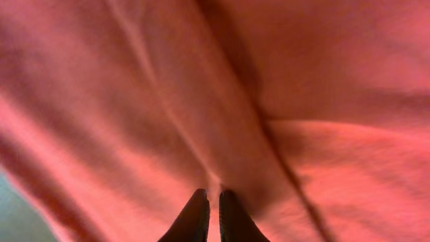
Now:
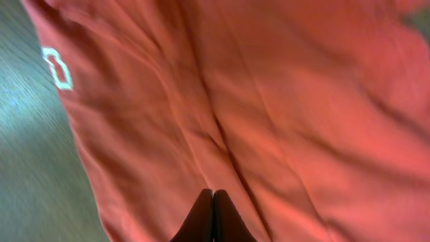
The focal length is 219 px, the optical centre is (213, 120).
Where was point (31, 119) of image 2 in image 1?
out of view
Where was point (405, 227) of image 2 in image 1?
out of view
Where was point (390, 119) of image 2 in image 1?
out of view
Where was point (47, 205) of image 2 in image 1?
out of view
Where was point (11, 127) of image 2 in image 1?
out of view
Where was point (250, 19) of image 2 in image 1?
out of view
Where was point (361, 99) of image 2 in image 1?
out of view
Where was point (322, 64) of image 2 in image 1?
out of view
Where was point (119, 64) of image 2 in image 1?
out of view
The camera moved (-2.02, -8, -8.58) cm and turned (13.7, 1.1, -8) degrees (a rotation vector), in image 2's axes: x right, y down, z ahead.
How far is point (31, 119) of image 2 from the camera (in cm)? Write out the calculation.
In image 1: out of view, so can't triangulate
Estimated depth ≈ 21.2 cm
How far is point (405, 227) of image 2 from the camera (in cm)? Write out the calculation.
In image 1: out of view, so can't triangulate
Estimated depth ≈ 17.0 cm
